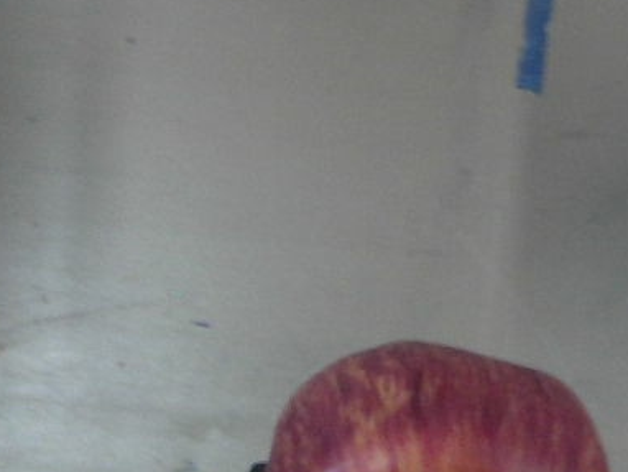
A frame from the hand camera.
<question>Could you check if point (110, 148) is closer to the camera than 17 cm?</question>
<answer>Nope</answer>
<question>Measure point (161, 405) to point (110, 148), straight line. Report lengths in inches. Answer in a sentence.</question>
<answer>Taking depth into account, point (161, 405) and point (110, 148) are 4.0 in apart.</answer>
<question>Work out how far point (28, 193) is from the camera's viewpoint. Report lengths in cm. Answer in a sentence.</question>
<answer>Measured from the camera, point (28, 193) is 30.0 cm away.</answer>
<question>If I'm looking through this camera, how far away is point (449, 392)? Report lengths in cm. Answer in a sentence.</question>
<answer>The range from the camera to point (449, 392) is 11.7 cm.</answer>
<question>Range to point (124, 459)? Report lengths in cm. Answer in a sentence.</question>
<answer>Point (124, 459) lies at roughly 30.9 cm from the camera.</answer>
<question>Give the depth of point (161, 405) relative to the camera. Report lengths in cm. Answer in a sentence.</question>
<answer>Seen from the camera, point (161, 405) lies at a depth of 30.6 cm.</answer>
